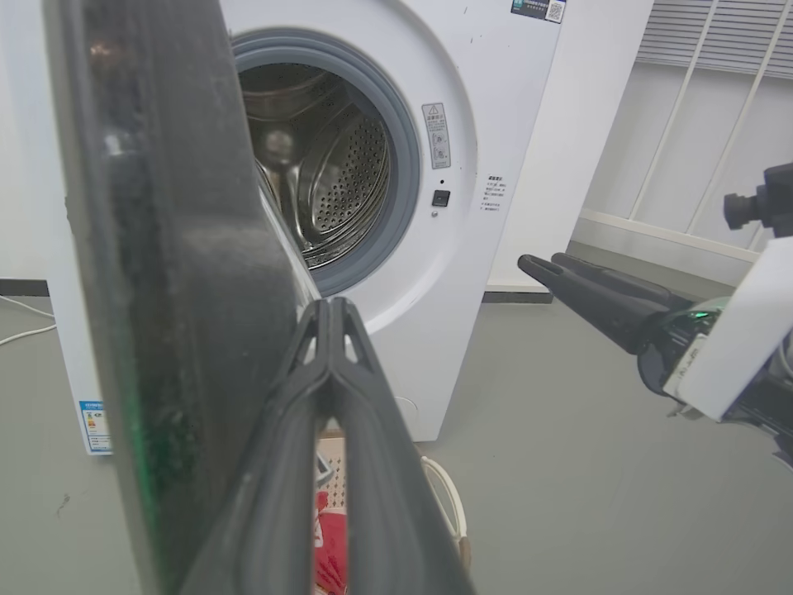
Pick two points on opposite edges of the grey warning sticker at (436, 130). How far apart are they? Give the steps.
Actual span ≈ 8.3 cm
Endpoints: (432, 103), (443, 168)
Apparent span = √((443 - 432)² + (168 - 103)²) = 66 px
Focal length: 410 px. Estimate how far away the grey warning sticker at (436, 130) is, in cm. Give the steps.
Distance from the camera = focal length · actual span / apparent span = 410 · 8.3 / 66 = 51.6 cm
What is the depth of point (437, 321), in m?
0.632
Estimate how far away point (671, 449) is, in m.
0.838
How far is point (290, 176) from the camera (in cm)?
89.4
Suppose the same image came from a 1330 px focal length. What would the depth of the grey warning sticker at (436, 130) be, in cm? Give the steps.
Distance from the camera = focal length · actual span / apparent span = 1330 · 8.3 / 66 = 167.3 cm
